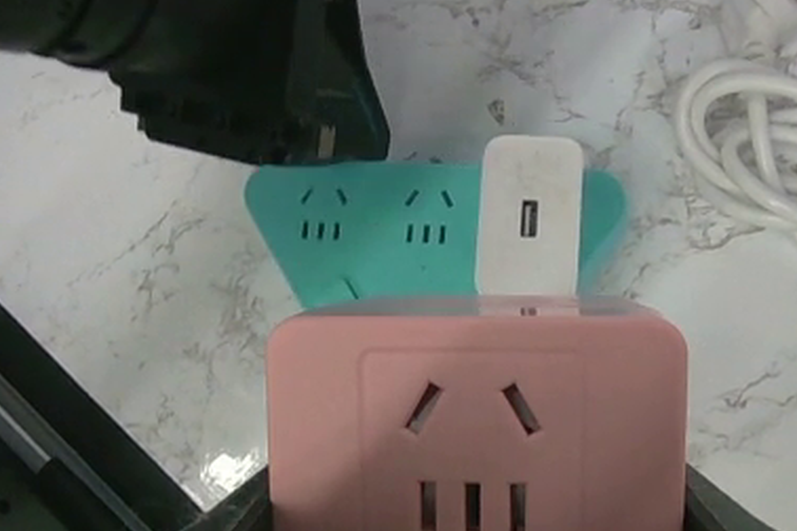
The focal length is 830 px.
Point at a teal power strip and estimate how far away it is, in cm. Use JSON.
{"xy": [361, 230], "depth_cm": 31.9}
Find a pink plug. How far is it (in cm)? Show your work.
Pixel: (479, 451)
Edges: (274, 503), (681, 511)
Apparent size = sqrt((681 - 274)^2 + (511 - 503)^2) = 407 px
Actual size: about 5.8 cm
Depth = focal length * actual size / apparent size = 830 * 5.8 / 407 = 11.8 cm
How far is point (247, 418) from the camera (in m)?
0.365
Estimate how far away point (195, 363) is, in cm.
36.7
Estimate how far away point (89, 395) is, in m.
0.375
